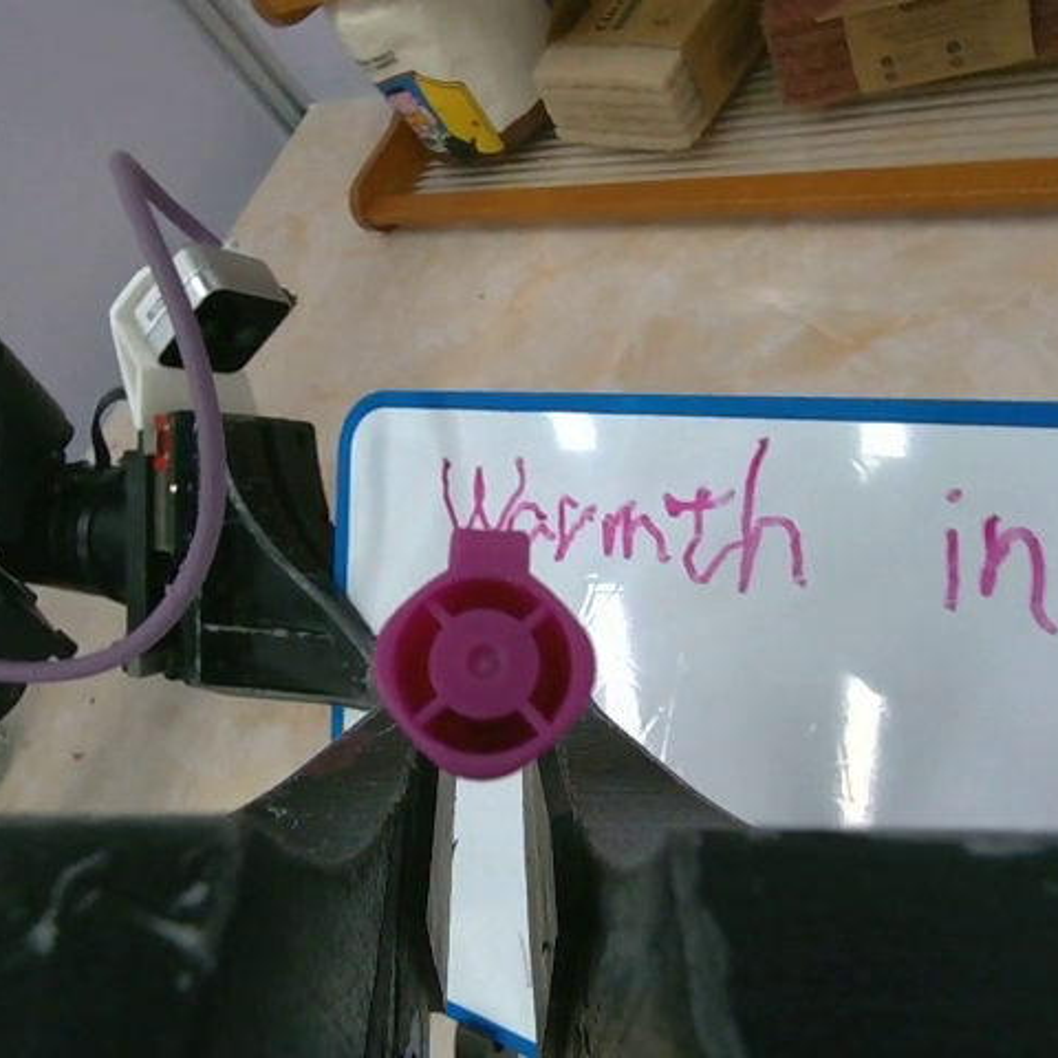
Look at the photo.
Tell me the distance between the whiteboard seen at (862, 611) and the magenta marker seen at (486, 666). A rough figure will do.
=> Roughly 17 centimeters in a straight line.
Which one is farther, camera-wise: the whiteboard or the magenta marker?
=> The farther one is the whiteboard.
